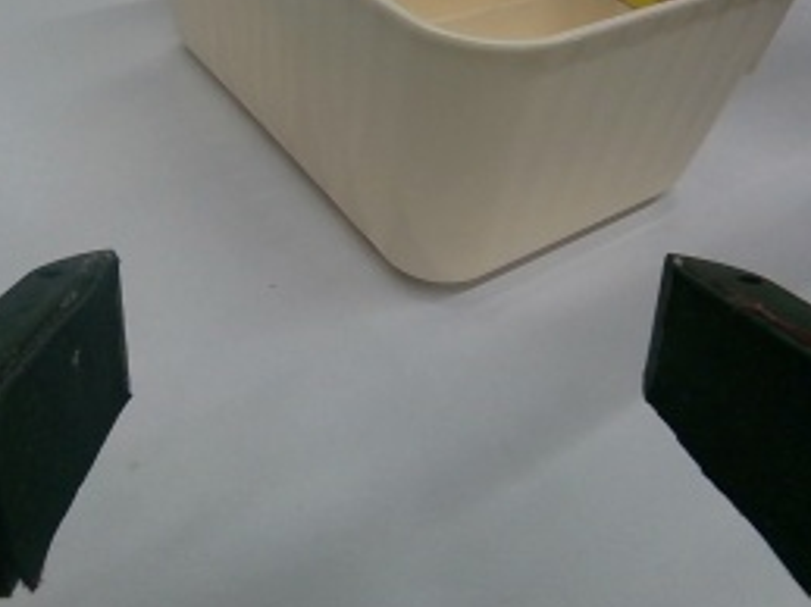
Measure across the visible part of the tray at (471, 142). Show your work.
True size ≈ 29.3 cm
Edges: (181, 34), (703, 138)
Size in pixels = √((703 − 181)² + (138 − 34)²) = 532 px
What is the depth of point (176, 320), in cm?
28.2
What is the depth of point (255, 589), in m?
0.206
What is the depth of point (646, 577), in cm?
21.5
